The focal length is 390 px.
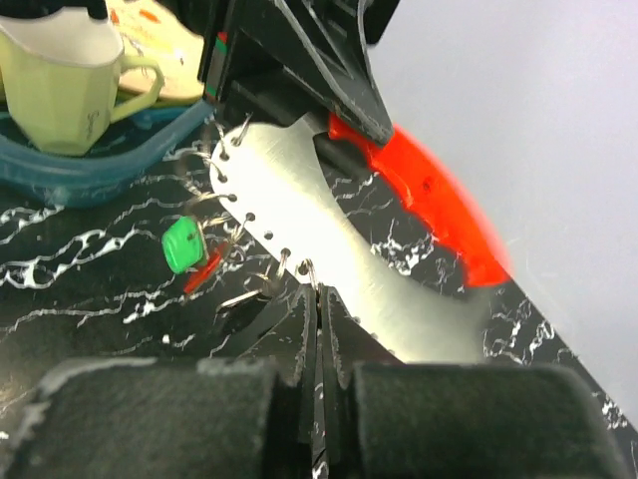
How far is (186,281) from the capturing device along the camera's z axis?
35.4 cm

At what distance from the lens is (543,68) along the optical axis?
0.513 m

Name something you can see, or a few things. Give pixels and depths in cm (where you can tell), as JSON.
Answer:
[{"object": "pale mug", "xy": [65, 85], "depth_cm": 28.9}, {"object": "small wire ring", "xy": [312, 269]}, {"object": "green-headed key", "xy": [182, 245]}, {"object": "plate", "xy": [299, 230]}]

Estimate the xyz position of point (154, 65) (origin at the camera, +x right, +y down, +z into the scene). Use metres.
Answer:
(-0.149, -0.157, 0.342)

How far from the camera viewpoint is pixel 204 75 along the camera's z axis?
191mm

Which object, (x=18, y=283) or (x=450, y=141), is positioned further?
(x=450, y=141)

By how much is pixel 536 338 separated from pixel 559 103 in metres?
0.330

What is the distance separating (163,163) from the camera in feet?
1.366

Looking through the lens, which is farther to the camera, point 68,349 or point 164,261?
point 164,261

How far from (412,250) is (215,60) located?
40.8 centimetres

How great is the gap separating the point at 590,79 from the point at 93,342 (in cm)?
61.1

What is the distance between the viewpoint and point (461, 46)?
1.890ft

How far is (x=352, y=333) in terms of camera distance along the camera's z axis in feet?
0.314

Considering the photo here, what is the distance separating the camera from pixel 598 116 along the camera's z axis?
48.8 centimetres

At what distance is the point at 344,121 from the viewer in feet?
0.533

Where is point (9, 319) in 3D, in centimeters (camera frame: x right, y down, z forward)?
(-22.4, 5.4, 27.6)

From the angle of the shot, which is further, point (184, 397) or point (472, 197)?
point (472, 197)
